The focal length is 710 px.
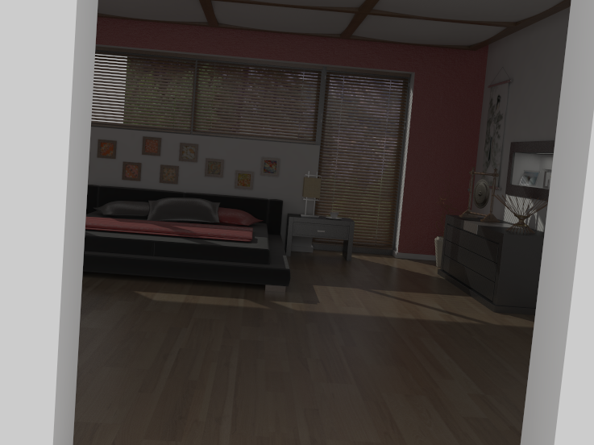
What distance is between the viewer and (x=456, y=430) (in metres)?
2.97

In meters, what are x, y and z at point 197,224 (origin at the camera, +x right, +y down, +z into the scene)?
(-0.93, 0.02, 6.69)

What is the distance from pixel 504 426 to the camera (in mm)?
3051

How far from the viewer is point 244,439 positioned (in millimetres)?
2677

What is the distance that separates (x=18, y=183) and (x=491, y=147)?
660 cm

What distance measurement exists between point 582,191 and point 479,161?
6518 mm

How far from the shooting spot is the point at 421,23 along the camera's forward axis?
6515mm

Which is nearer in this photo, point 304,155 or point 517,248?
point 517,248

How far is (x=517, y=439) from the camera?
292cm

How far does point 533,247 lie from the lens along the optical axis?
5.50m

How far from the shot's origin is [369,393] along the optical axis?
11.0ft

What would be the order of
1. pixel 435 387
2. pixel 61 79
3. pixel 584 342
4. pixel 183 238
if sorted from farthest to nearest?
pixel 183 238
pixel 435 387
pixel 584 342
pixel 61 79

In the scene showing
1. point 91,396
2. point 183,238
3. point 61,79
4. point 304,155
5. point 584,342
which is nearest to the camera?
point 61,79

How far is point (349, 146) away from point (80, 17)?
670 centimetres

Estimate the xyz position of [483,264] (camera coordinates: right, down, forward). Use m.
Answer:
(1.53, 0.35, 5.90)

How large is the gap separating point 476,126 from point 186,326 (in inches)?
196

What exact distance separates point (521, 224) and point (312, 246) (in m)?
2.89

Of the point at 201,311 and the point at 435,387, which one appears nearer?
the point at 435,387

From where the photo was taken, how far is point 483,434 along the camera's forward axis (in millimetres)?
2946

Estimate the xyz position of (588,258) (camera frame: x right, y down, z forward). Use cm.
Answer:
(69, 9, 171)

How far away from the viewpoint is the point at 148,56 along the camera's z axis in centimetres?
802

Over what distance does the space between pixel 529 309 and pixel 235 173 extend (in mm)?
3630

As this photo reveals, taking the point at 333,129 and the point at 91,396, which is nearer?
the point at 91,396
